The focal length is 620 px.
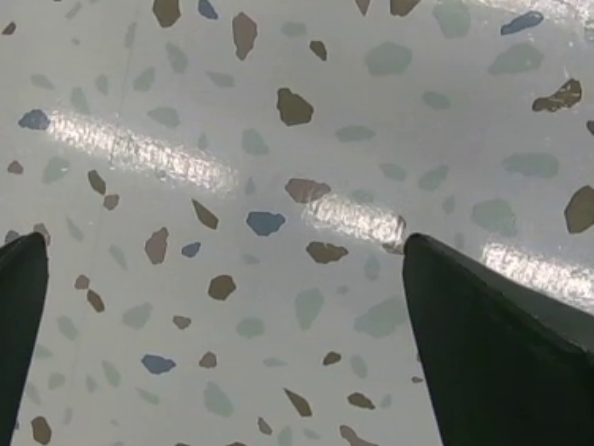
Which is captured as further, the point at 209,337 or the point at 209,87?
the point at 209,337

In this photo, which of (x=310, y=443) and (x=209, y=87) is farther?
(x=310, y=443)

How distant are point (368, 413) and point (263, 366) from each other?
0.184ft

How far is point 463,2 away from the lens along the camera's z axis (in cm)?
25.7

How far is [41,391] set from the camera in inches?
14.15

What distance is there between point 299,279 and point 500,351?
0.205 metres

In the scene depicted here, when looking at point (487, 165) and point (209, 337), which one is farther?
point (209, 337)

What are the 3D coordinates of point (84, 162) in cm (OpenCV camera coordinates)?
(-11.1, -3.2, 31.5)

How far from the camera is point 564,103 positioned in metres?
0.260

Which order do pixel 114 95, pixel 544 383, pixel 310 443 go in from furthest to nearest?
pixel 310 443
pixel 114 95
pixel 544 383

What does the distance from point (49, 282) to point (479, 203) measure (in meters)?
0.229

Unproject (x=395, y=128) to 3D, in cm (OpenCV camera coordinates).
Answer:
(4.3, -4.1, 27.6)

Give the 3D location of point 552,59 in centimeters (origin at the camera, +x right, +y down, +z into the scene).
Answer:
(10.2, -6.6, 25.6)

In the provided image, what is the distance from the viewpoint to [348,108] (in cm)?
27.8

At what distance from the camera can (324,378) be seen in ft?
1.034

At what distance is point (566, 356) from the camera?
0.084 meters

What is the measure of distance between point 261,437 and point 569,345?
0.880ft

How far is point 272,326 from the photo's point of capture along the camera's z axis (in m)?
0.314

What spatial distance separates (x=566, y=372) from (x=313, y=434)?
0.845 ft

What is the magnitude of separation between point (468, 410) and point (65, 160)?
10.27 inches

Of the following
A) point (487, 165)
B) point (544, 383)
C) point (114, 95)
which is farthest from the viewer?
point (114, 95)

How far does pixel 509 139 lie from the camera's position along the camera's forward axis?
0.268 meters

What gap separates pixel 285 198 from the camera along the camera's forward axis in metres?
0.296
